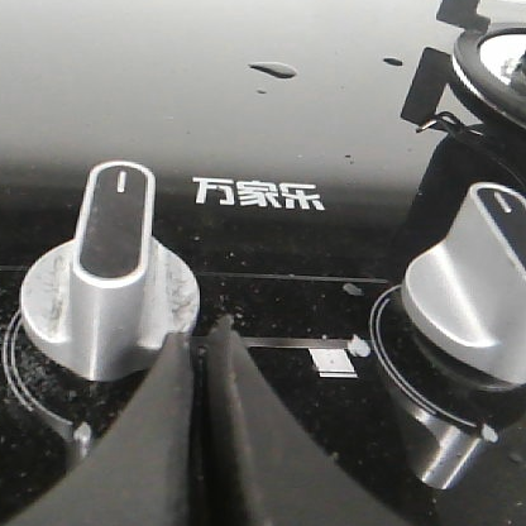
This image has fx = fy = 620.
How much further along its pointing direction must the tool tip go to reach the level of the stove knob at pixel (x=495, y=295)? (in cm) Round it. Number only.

4

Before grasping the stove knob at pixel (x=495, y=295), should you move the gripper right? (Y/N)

Y

